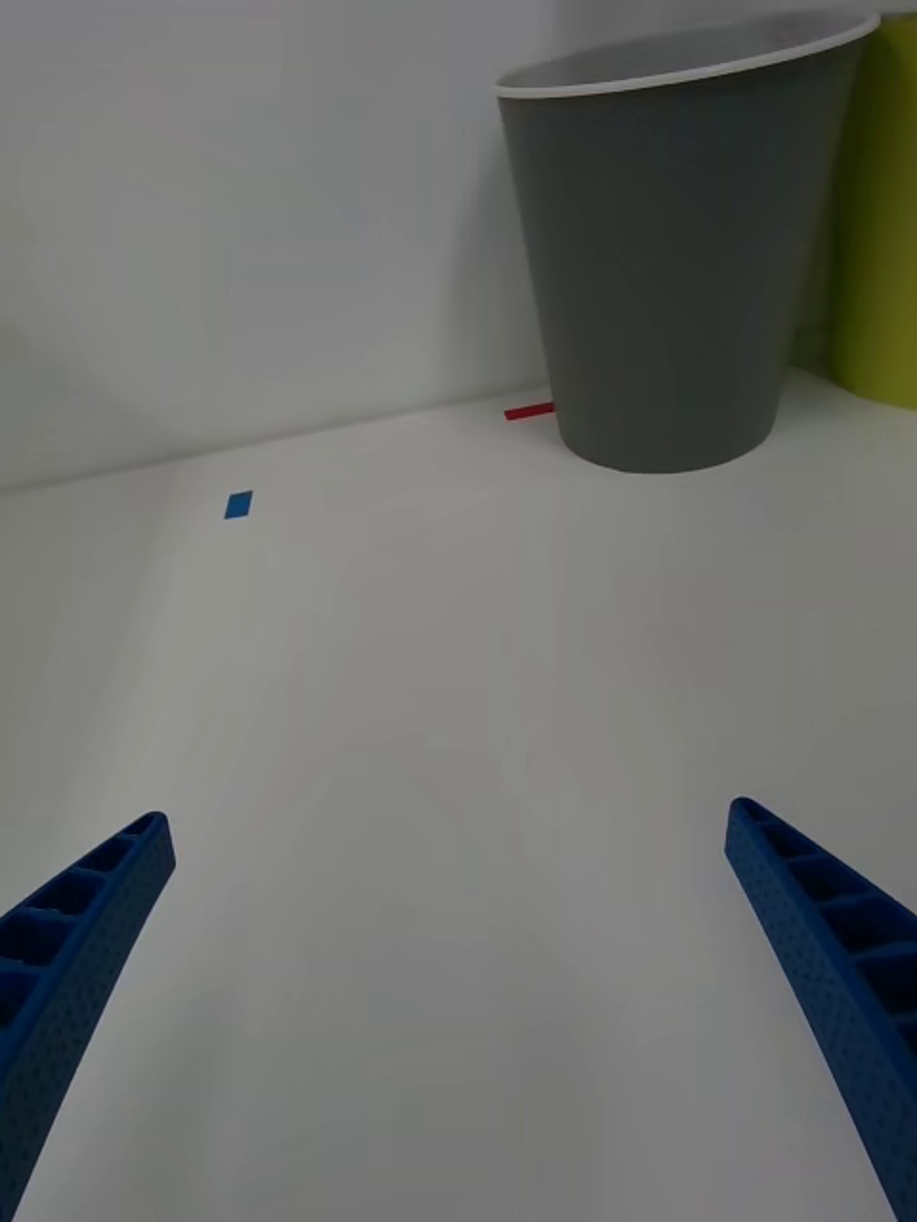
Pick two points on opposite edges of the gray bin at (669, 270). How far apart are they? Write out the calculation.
Physical size ~ 27.2 cm
Edge pixels: (682, 32), (758, 446)
Size in pixels = sqrt((758 - 682)**2 + (446 - 32)**2) = 421 px
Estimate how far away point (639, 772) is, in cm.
32.9
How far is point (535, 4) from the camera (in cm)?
47.8
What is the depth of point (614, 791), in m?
0.324
